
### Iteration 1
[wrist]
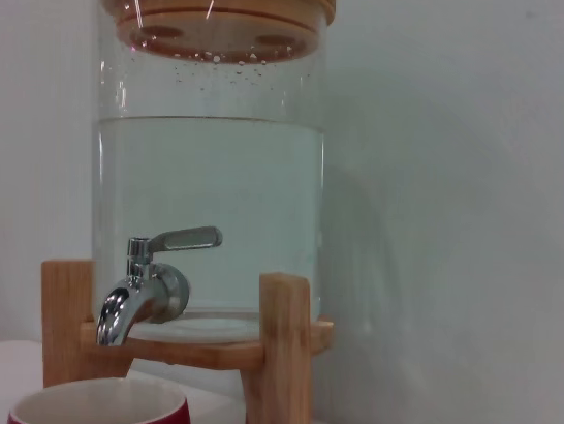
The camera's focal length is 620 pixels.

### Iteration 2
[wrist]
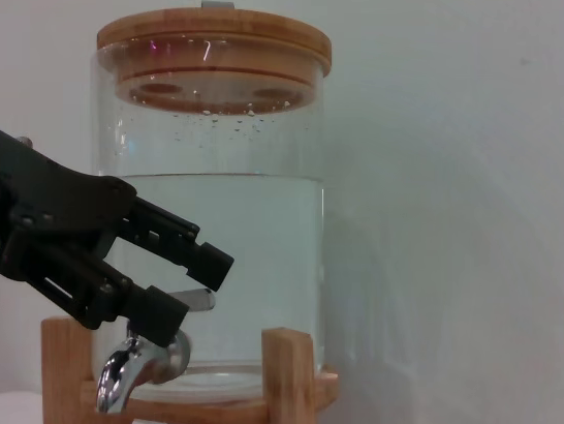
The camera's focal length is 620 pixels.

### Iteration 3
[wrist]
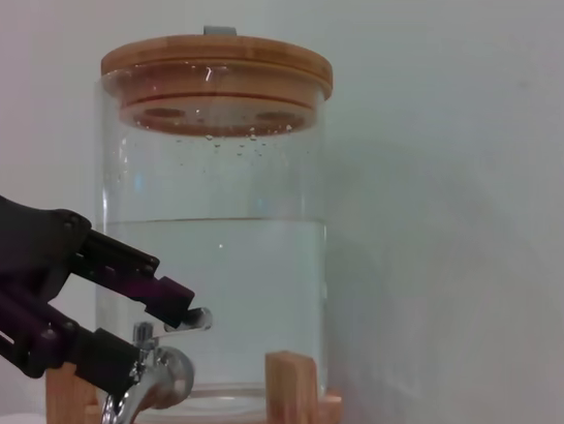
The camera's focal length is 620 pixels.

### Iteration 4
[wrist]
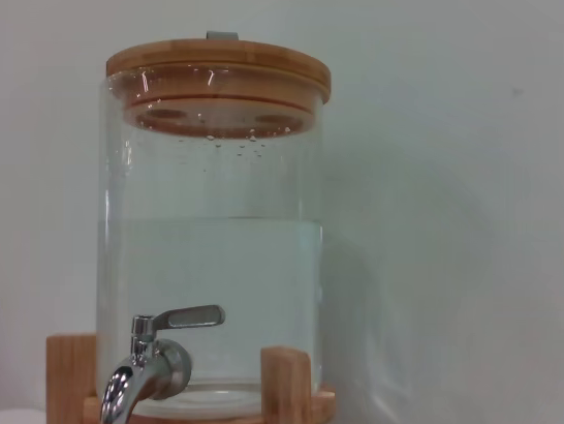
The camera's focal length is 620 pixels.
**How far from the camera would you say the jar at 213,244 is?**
37.2 centimetres

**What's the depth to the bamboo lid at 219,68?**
37.0 centimetres

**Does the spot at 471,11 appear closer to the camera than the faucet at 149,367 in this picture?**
no

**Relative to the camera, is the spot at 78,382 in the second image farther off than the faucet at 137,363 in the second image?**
yes

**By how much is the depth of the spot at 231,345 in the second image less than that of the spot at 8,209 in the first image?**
47.3 centimetres

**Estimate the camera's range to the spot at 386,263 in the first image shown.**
49.0 centimetres

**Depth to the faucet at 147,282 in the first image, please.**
33.7 centimetres

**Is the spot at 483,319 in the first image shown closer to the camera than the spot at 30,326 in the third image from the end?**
yes

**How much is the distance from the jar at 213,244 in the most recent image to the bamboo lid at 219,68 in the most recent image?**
10.3 centimetres

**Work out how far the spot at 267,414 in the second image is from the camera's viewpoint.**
34.9 centimetres

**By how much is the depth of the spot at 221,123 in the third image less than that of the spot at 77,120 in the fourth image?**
39.0 centimetres

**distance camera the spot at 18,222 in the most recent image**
83.6 centimetres

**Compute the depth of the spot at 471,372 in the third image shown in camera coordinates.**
44.6 centimetres

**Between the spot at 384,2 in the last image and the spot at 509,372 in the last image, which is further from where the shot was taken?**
the spot at 384,2 in the last image

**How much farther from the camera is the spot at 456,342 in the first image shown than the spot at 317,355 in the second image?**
6.4 centimetres

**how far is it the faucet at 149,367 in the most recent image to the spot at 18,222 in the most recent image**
57.0 centimetres

